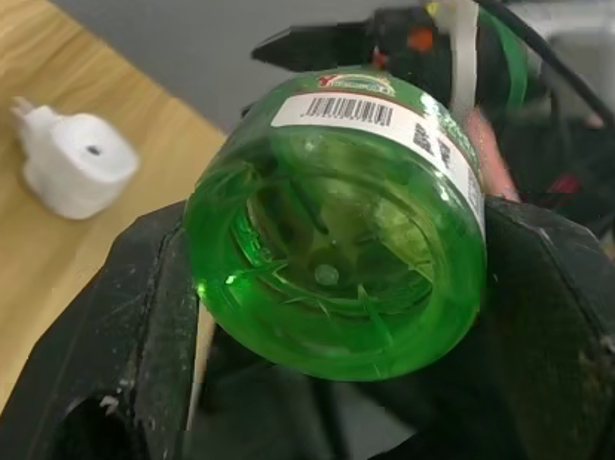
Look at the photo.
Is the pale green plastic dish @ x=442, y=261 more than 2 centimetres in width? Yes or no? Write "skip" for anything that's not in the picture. skip
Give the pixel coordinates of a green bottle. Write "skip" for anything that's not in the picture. x=337, y=244
